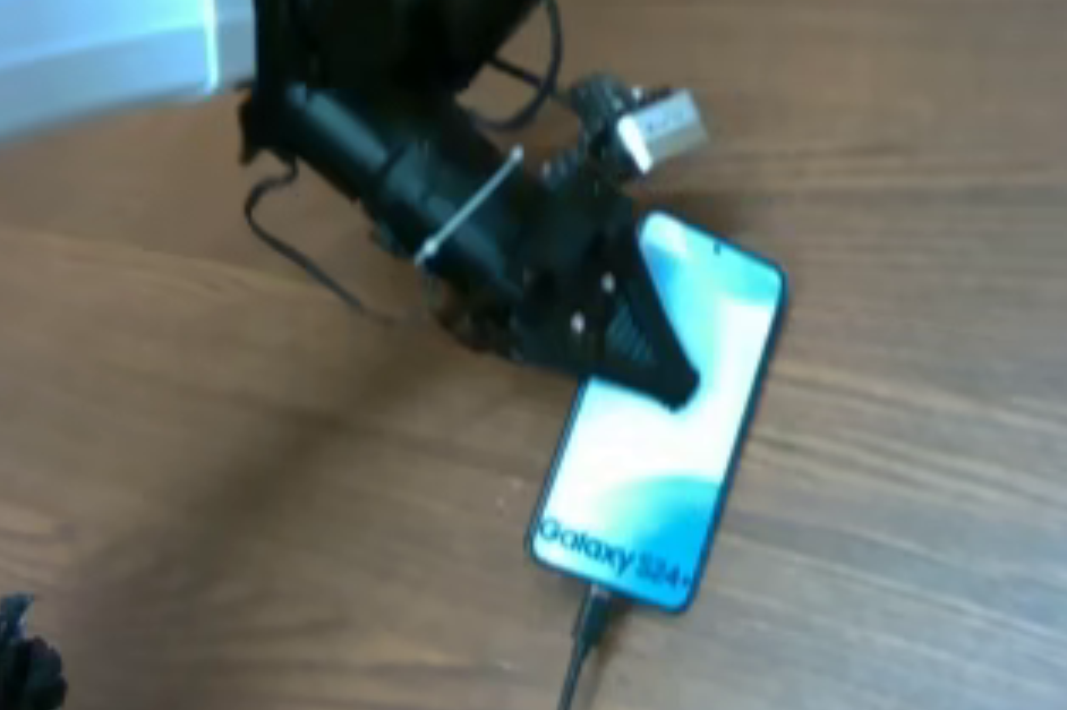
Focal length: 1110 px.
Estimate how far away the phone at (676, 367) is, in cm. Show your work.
Actual span ~ 16.1 cm
Edge pixels: (604, 586), (719, 241)
Span in the image = sqrt((719 - 604)**2 + (586 - 241)**2) = 364 px
Depth = focal length * actual span / span in the image = 1110 * 16.1 / 364 = 49.1 cm
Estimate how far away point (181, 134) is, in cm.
70.3
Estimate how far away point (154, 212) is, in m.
0.68
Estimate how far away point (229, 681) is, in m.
0.51
